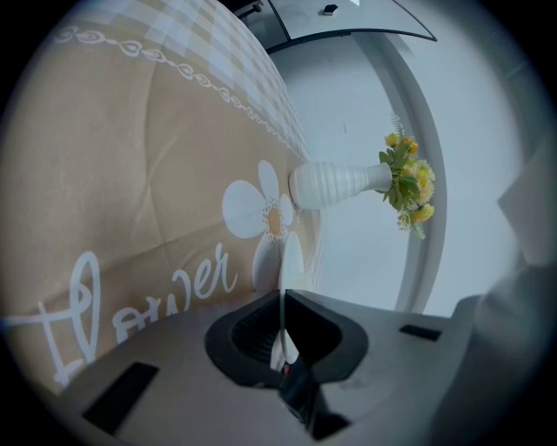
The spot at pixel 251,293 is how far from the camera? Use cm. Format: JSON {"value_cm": 12.3}
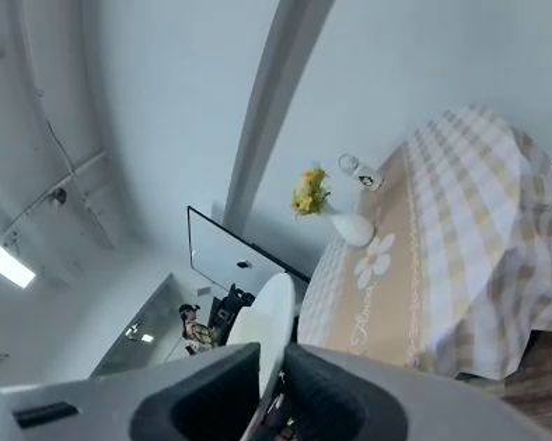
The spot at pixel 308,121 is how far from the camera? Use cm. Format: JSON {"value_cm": 102.7}
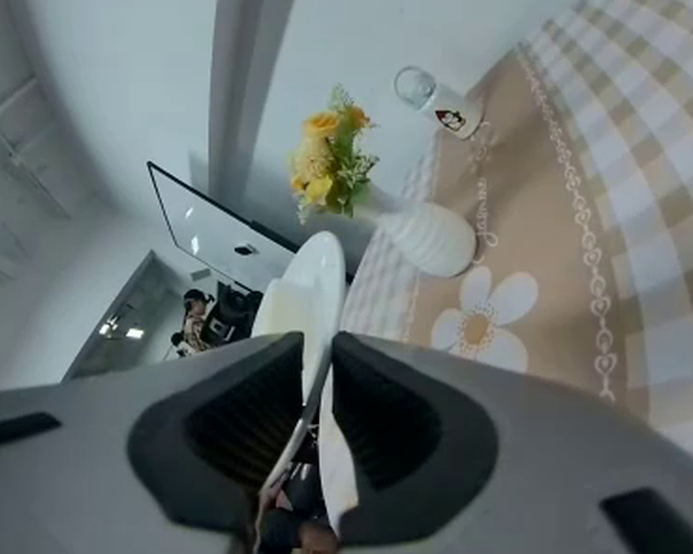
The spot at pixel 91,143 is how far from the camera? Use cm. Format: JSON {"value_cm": 138.9}
